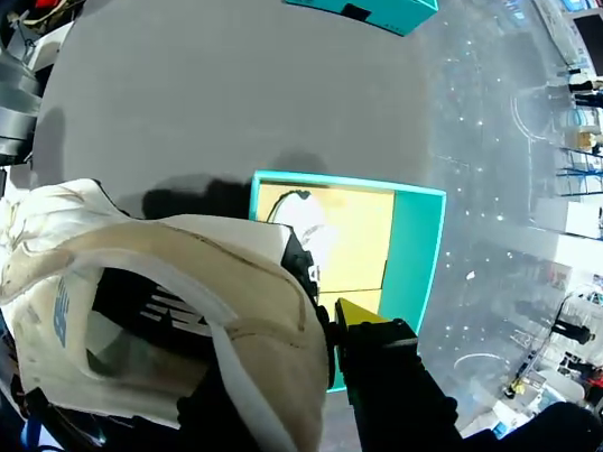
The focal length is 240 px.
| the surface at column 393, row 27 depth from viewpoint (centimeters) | 38 |
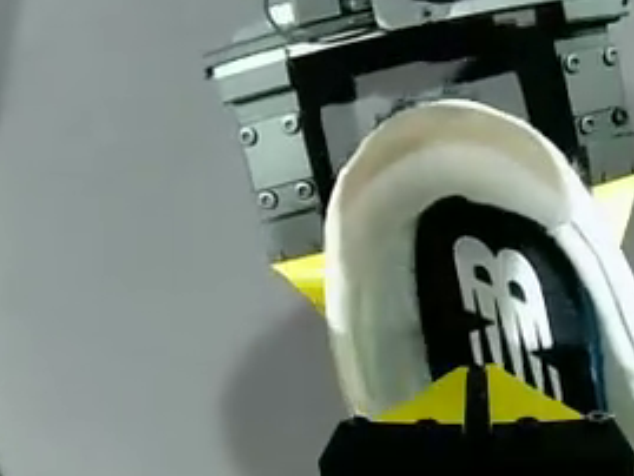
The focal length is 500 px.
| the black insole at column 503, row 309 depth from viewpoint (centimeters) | 14 |
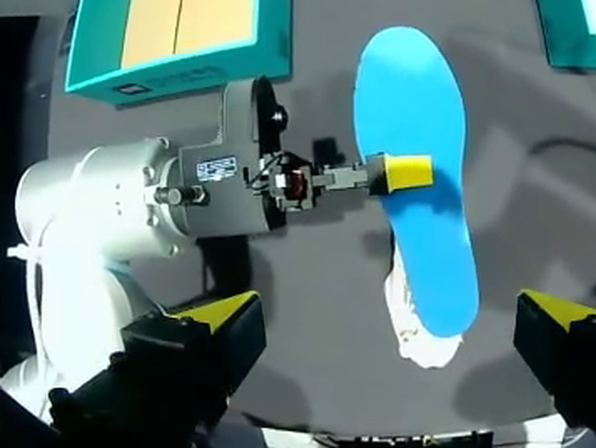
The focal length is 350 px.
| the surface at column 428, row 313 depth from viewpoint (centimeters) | 26 |
